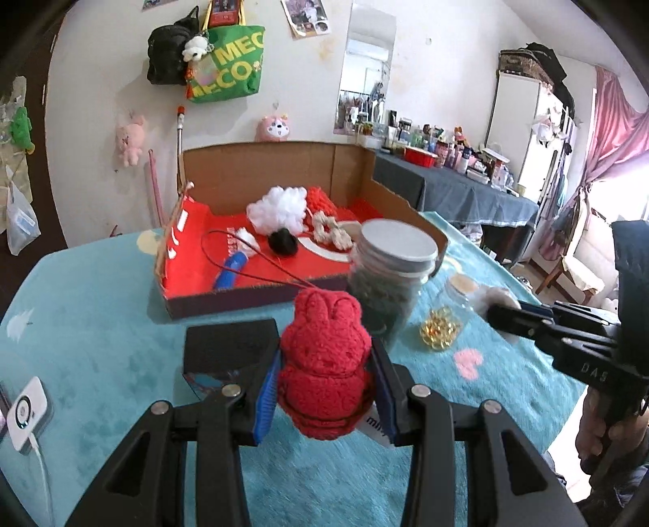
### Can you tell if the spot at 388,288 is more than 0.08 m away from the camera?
Yes

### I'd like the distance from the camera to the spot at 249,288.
0.234 m

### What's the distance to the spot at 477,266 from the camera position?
0.406 m

